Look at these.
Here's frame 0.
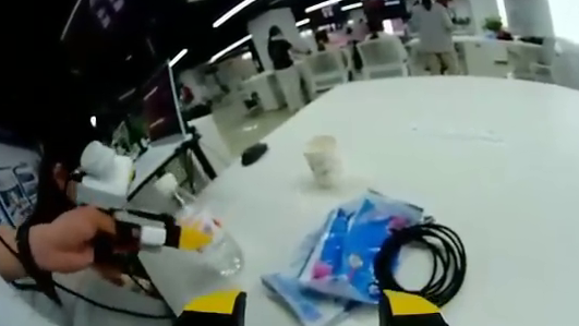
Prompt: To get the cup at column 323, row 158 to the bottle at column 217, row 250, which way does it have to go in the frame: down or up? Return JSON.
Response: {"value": "down"}

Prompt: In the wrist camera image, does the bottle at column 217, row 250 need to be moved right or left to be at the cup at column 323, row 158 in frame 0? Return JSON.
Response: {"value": "right"}

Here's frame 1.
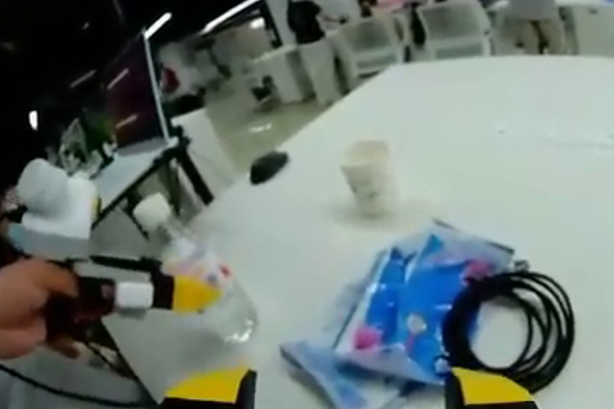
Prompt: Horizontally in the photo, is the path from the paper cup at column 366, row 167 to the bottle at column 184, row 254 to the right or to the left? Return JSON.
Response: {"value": "left"}

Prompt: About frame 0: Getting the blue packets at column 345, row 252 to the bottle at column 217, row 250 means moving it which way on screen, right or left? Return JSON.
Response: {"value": "left"}

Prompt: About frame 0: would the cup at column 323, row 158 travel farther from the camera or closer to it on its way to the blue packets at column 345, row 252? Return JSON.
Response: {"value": "closer"}

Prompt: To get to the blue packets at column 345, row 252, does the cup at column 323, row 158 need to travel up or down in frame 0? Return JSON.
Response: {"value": "down"}

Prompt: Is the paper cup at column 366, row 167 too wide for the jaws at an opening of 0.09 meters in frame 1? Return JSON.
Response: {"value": false}

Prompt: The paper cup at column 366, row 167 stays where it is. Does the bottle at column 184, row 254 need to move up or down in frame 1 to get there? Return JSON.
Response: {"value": "up"}

